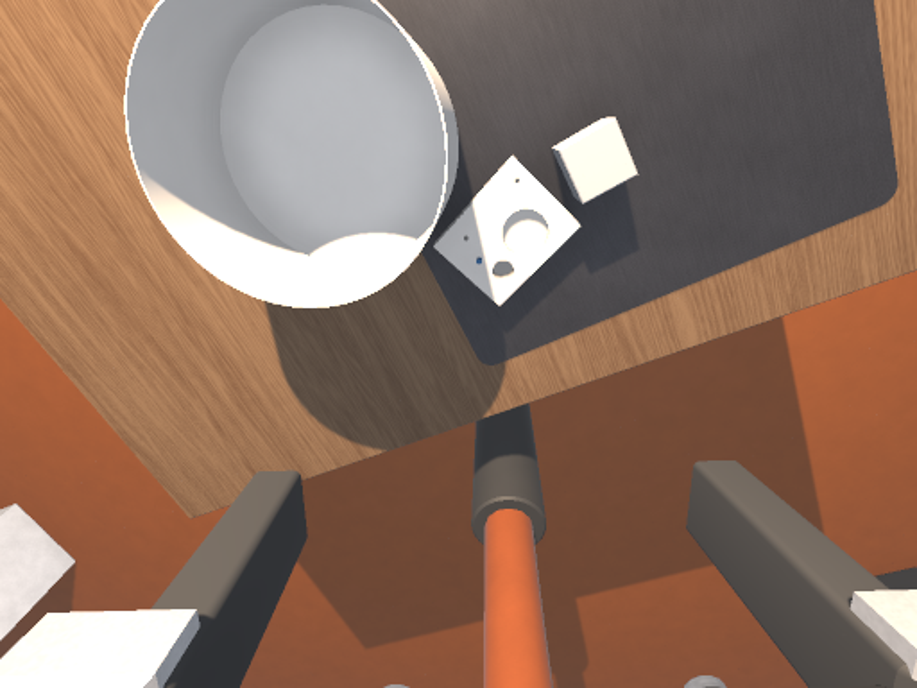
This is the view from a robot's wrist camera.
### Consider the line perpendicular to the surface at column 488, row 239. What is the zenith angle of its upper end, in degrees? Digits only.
0

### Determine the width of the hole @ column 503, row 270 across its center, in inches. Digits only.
0.8

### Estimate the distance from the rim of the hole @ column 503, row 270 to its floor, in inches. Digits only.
0.7

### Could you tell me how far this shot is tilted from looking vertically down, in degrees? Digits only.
25

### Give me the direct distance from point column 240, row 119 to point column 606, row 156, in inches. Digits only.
12.2

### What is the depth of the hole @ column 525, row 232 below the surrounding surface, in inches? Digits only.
0.3

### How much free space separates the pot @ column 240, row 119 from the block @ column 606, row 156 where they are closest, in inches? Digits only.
3.1

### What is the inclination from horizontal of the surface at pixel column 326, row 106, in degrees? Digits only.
0

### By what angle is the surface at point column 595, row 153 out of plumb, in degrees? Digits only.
90

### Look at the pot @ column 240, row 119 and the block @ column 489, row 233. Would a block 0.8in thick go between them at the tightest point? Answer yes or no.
no

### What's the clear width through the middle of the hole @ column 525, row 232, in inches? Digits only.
1.6

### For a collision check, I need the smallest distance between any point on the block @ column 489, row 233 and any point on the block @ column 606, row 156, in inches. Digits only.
0.5

